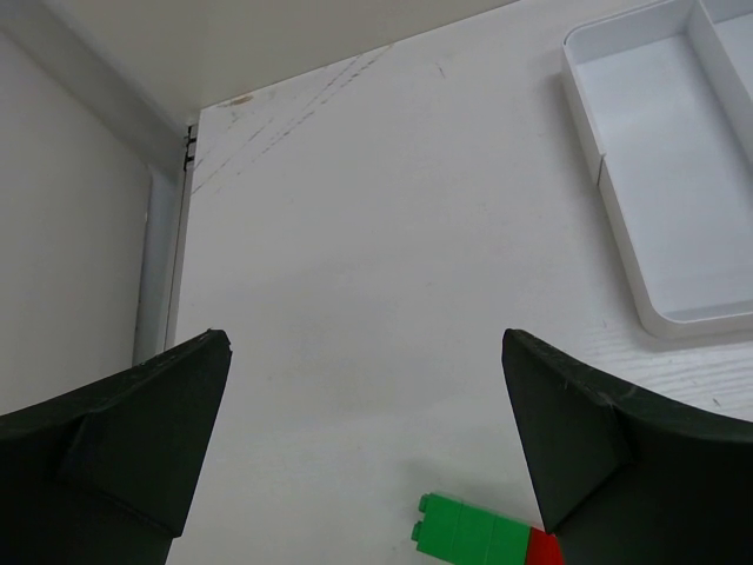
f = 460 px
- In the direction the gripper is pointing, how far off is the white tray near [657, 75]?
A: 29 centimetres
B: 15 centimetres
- A
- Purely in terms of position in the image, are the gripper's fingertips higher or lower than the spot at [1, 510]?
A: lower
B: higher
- B
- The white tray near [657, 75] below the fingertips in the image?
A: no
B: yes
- A
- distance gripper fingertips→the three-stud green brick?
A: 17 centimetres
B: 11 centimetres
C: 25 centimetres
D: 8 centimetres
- A
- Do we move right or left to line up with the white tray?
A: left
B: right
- B
